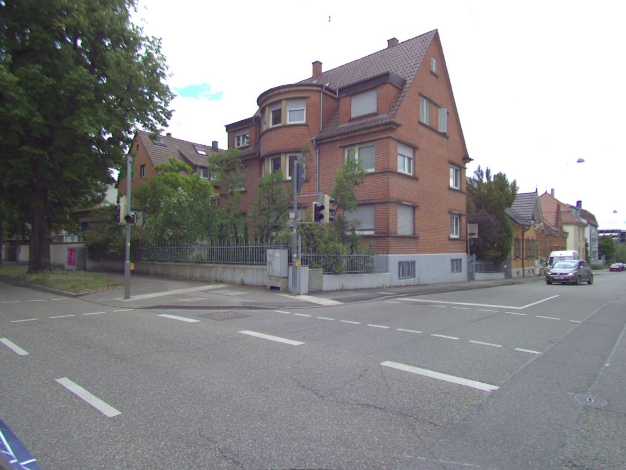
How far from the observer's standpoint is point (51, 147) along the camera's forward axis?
1702 centimetres

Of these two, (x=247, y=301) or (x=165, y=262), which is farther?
(x=165, y=262)

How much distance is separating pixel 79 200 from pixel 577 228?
66586mm

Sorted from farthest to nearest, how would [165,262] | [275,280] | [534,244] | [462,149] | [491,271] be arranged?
[534,244]
[491,271]
[462,149]
[165,262]
[275,280]

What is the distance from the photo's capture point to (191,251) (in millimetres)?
17896

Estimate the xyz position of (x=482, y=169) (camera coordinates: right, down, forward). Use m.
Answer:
(13.44, -5.03, 31.20)

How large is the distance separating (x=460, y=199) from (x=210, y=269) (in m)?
15.9

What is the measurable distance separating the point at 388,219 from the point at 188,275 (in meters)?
9.26

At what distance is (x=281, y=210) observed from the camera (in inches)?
682

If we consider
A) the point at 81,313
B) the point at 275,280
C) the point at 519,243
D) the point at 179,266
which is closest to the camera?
the point at 81,313

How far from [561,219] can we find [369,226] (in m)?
43.0

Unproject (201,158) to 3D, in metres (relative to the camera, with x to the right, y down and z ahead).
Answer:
(-13.02, -8.65, 45.30)

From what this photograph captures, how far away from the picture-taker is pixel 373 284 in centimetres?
1623

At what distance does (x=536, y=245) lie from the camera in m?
39.7

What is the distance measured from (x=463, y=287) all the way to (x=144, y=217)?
18.4 meters

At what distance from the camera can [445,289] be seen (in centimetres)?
1880

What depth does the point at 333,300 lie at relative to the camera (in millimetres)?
12498

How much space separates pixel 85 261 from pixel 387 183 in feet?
66.2

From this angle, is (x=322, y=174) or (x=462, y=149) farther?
(x=462, y=149)

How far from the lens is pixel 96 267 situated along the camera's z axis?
24027 mm

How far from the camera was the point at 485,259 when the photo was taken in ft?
95.8

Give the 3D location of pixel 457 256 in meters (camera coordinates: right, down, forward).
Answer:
(8.63, 1.24, 23.48)

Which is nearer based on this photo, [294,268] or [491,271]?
[294,268]
